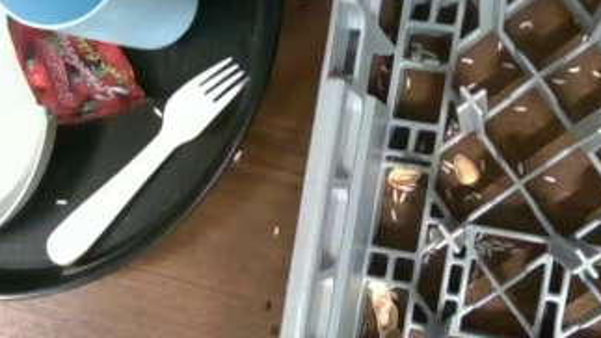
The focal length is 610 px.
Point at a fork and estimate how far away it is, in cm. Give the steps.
Pixel: (196, 103)
Edge pixels: (48, 256), (234, 64)
Apparent size = √((234 - 48)² + (256 - 64)²) = 267 px
Actual size ≈ 16.1 cm
Depth = focal length × actual size / apparent size = 610 × 16.1 / 267 = 36.8 cm
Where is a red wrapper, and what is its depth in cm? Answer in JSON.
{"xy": [77, 69], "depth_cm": 33.5}
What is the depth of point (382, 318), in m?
0.33
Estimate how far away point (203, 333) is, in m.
0.35
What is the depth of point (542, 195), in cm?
31.3
